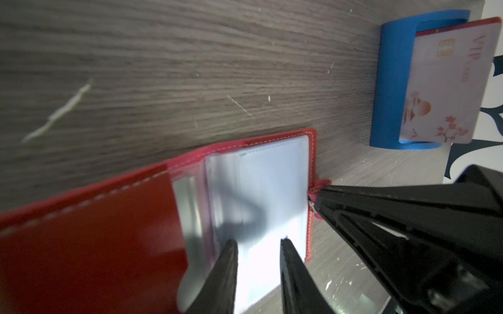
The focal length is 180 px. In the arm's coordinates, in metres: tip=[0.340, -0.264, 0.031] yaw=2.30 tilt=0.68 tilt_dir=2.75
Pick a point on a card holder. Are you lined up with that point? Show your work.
Card holder: pixel (89, 231)
Where the gripper would land if lowered vertically: (246, 245)
Error right in the image ≈ -0.063 m
Error up in the image ≈ 0.030 m
Image right, in the arm's axes = (cos(yaw), sin(yaw)) = (cos(2.30), sin(2.30)) = (-0.666, 0.746)
Image up, in the arm's axes = (-sin(yaw), cos(yaw)) = (-0.746, -0.666)
Move = error right × image right + error up × image up = -0.063 × (-0.666, 0.746) + 0.030 × (-0.746, -0.666) = (0.020, -0.067) m
Goal = tip + move = (0.340, -0.264) + (0.020, -0.067) = (0.360, -0.331) m
Distance to move = √(0.020² + (-0.067)²) = 0.070 m
Lined up (within 0.02 m)? 0.070 ≥ 0.02, so no
